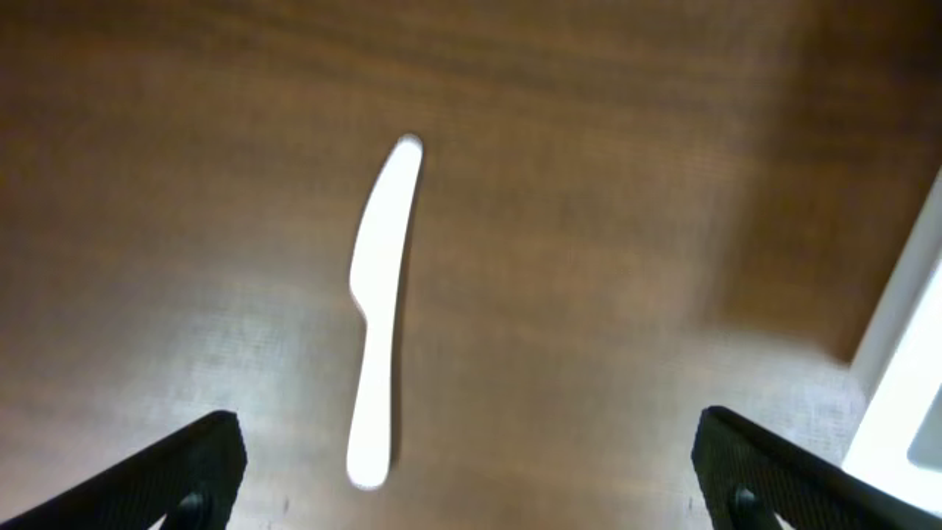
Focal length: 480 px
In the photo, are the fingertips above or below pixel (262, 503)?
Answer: In the photo, the fingertips are above pixel (262, 503).
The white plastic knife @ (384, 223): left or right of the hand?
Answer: My answer: left.
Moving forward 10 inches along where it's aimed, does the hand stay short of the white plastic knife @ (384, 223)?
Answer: no
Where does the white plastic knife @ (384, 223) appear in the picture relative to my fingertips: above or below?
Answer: In the picture, the white plastic knife @ (384, 223) is above the fingertips.
